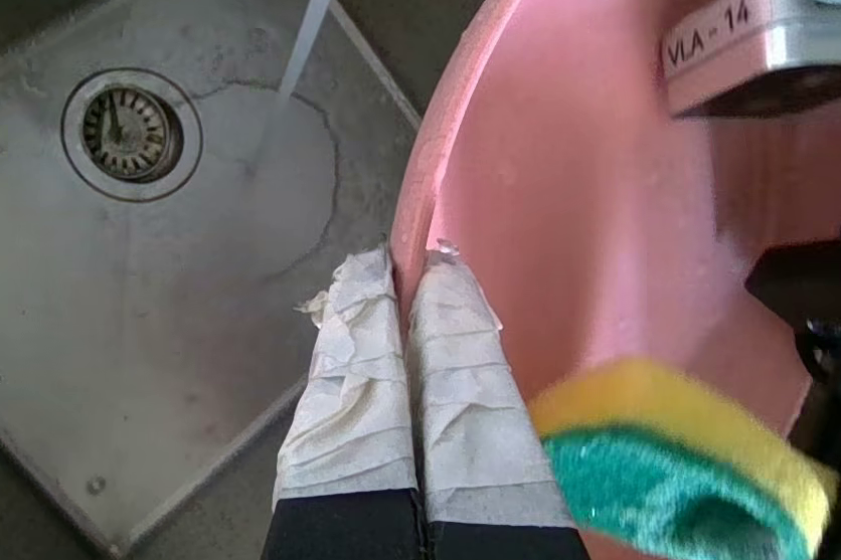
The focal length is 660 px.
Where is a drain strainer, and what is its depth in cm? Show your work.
Location: (131, 121)
Endpoints: (62, 135), (201, 135)
Span in the image = 201 − 62 = 139 px
Real span ≈ 11.7 cm
Depth = focal length × real span ÷ span in the image = 660 × 11.7 ÷ 139 = 55.6 cm
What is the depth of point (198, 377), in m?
0.567
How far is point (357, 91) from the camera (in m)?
0.643
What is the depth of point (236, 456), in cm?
56.0
